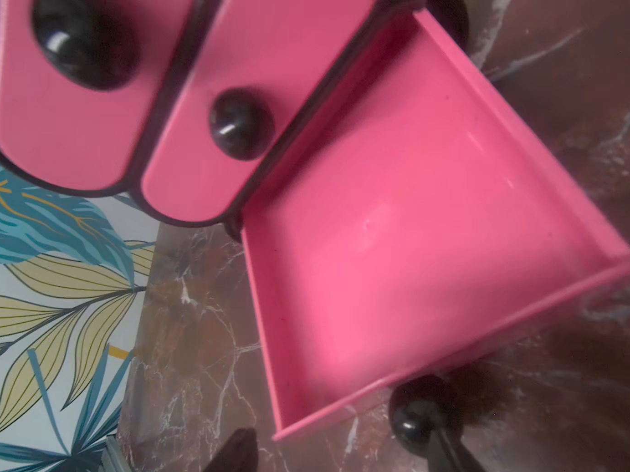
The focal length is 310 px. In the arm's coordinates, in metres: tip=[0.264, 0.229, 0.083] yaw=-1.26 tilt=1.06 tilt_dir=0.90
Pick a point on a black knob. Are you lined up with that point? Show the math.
Black knob: pixel (412, 420)
Where the gripper would land, going straight down: (410, 432)
Error right in the image ≈ 0.001 m
Error up in the image ≈ 0.004 m
Image right, in the arm's axes = (cos(yaw), sin(yaw)) = (cos(-1.26), sin(-1.26)) = (0.306, -0.952)
Image up, in the arm's axes = (-sin(yaw), cos(yaw)) = (0.952, 0.306)
Move = error right · image right + error up · image up = 0.001 · (0.306, -0.952) + 0.004 · (0.952, 0.306) = (0.004, 0.000) m
Target = tip + move = (0.264, 0.229) + (0.004, 0.000) = (0.268, 0.229) m
Distance to move = √(0.004² + 0.000²) = 0.004 m
Lined up (within 0.02 m)? 0.004 < 0.02, so yes
